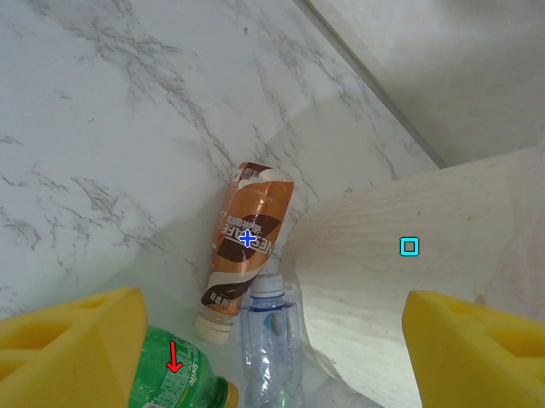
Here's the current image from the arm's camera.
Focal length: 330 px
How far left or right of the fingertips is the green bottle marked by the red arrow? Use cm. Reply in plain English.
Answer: Taken left-right from the claw, the green bottle marked by the red arrow is located 7.1 cm left.
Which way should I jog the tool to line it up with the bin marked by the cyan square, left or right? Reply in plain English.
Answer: To center on the bin marked by the cyan square, the arm must translate right.
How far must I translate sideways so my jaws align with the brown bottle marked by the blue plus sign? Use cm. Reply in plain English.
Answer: The left/right gap between the gripper fingers and the brown bottle marked by the blue plus sign measures 2.5 cm left.
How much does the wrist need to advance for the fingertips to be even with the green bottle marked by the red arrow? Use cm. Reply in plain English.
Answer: The green bottle marked by the red arrow lies ahead of the gripper tips, along the gripper axis, by 7.8 cm.
